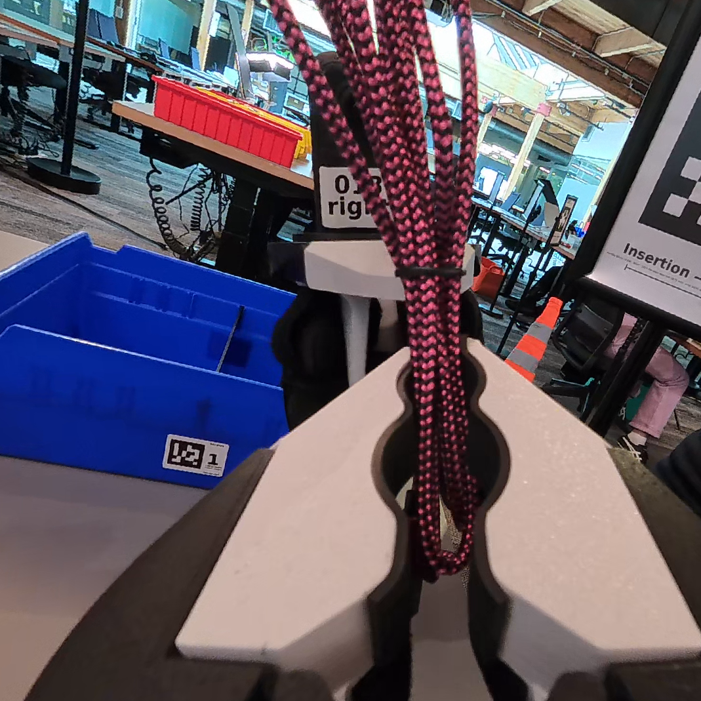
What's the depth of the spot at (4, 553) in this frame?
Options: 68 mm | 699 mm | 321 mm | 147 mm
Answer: 321 mm
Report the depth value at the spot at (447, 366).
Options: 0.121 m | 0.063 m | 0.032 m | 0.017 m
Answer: 0.121 m
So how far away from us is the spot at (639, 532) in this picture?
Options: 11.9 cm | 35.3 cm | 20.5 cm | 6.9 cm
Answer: 6.9 cm
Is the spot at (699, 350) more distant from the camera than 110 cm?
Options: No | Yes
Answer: Yes
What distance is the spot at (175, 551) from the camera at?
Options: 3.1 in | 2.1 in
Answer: 3.1 in
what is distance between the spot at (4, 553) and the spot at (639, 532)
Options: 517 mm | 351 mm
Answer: 351 mm
